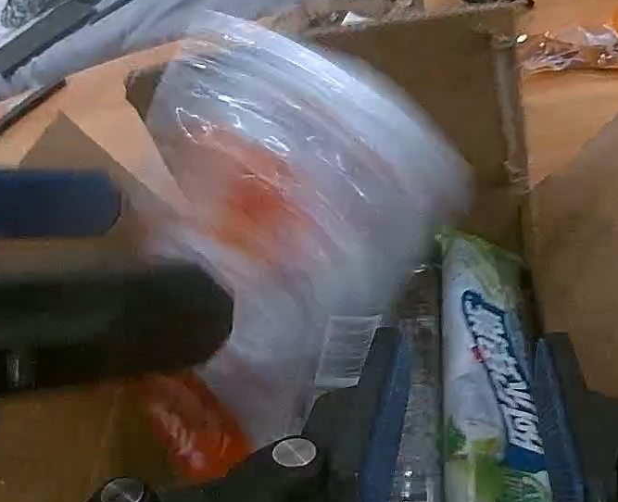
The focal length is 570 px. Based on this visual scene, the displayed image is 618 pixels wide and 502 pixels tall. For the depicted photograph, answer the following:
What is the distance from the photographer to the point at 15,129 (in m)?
0.735

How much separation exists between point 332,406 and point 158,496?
32 mm

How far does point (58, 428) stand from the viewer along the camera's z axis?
0.531ft

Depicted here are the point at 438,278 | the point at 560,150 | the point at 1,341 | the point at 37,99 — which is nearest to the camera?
the point at 1,341

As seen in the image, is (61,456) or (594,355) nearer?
(594,355)

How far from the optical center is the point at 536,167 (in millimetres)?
353

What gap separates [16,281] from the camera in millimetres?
77

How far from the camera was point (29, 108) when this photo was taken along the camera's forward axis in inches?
30.09

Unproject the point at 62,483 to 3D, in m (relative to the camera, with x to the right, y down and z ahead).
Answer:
(-0.080, 0.070, 0.155)

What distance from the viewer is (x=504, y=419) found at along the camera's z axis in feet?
0.464

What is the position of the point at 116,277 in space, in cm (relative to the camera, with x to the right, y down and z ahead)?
(-3.1, 0.4, 8.7)

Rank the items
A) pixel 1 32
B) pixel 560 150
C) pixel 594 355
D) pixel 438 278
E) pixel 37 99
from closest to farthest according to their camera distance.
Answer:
pixel 594 355, pixel 438 278, pixel 560 150, pixel 37 99, pixel 1 32

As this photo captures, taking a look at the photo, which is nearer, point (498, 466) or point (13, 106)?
point (498, 466)

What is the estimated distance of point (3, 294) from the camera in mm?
74

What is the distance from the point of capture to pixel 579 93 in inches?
15.54

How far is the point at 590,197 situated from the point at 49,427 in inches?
7.00

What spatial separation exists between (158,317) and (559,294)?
0.360 feet

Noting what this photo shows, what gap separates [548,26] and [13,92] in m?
1.388

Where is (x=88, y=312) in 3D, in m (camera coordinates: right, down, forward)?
(-0.034, 0.010, 0.082)

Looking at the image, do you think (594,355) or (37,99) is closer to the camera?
(594,355)

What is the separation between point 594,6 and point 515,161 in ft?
1.407

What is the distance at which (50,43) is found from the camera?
144.0 centimetres
